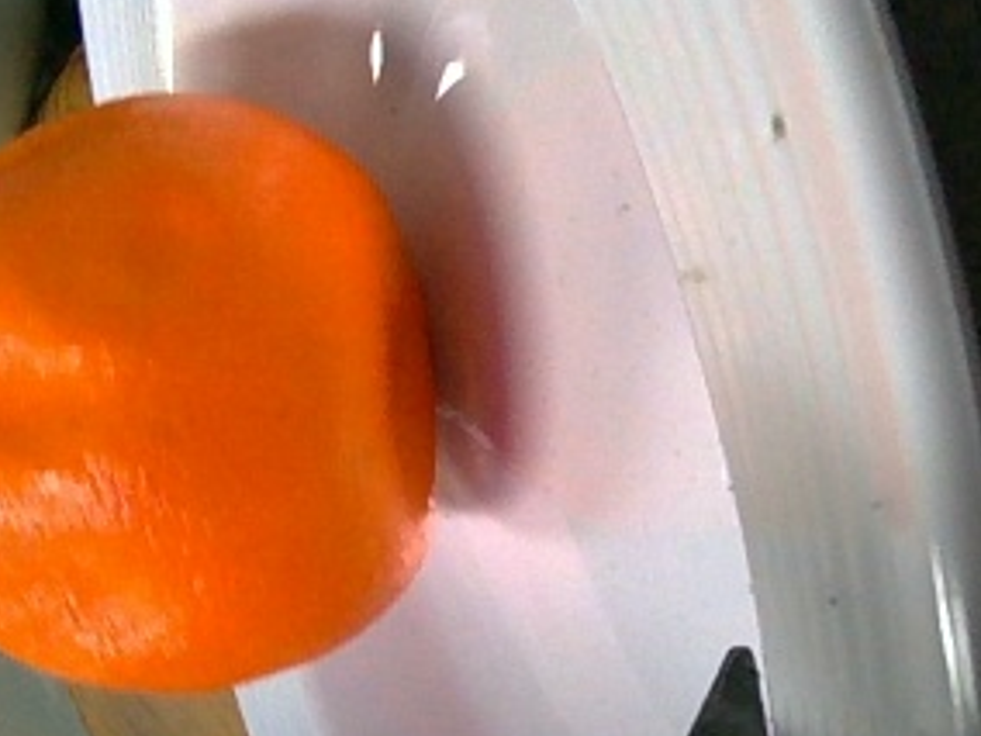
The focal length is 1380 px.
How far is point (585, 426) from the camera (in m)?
0.161
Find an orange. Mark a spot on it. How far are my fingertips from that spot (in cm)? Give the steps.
Where the fingertips would meet: pixel (786, 685), depth ≈ 10.0 cm
Orange: pixel (160, 350), depth ≈ 13.9 cm
Ahead = object depth - fingertip depth = 13.9 - 10.0 = 3.9 cm
Right of the fingertips ≈ -6.0 cm
Down from the fingertips ≈ -2.5 cm
Total distance = sqrt(ahead^2 + right^2 + down^2) = sqrt(3.9^2 + (-6.0)^2 + (-2.5)^2) = 7.6 cm
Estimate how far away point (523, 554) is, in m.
0.181
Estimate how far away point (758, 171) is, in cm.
6.4
